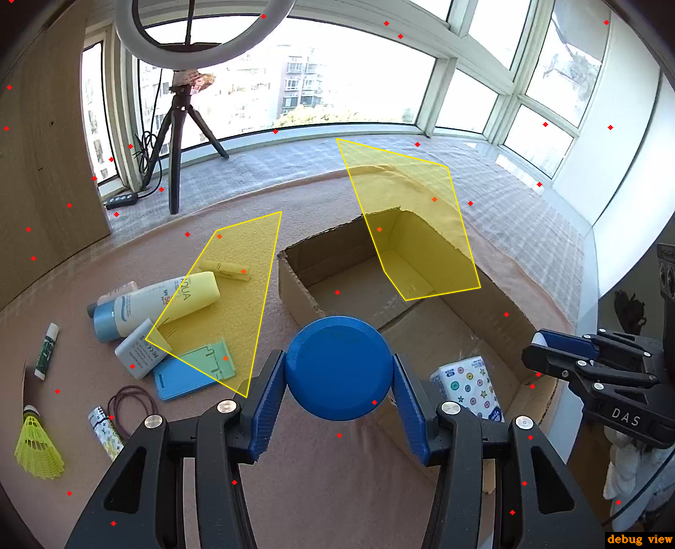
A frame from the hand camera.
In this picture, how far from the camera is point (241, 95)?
0.411 m

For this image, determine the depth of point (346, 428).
0.194 m

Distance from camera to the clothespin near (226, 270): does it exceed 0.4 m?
no

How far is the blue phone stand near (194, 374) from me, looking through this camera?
0.193 m

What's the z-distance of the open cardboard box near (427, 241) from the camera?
0.287 m

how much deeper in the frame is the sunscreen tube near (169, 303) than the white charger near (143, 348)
0.035 m

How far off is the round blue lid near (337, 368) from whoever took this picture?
0.109 m

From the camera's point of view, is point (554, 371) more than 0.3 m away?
no

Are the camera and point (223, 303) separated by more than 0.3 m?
no

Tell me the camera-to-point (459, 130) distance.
0.993 m

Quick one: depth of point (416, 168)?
0.550 m

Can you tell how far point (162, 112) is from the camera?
0.294 m

